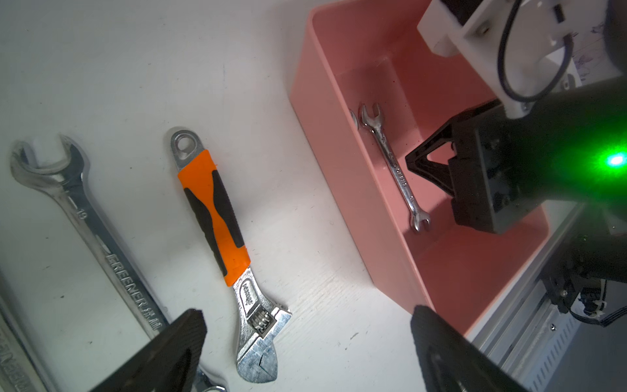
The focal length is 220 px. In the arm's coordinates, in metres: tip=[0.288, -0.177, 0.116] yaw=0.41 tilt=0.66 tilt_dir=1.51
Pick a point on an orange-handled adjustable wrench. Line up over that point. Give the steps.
Orange-handled adjustable wrench: at (217, 210)
Going straight down, the gripper lands at: (270, 267)
Offset right in the image: about -0.044 m
Offset up in the image: about 0.046 m
Image right, in the arm's axes = (cos(yaw), sin(yaw)) = (cos(0.41), sin(0.41)) = (0.917, 0.399)
Image up, in the arm's axes = (-sin(yaw), cos(yaw)) = (-0.399, 0.917)
Move = offset right * image right + offset up * image up = -0.044 * (0.917, 0.399) + 0.046 * (-0.399, 0.917) = (-0.059, 0.025) m
New position = tip + move = (0.288, -0.177) + (-0.059, 0.025) = (0.229, -0.152) m
Length of the move = sqrt((-0.059)^2 + 0.025^2) = 0.064 m
Already lined up (within 0.02 m)? 0.064 >= 0.02, so no
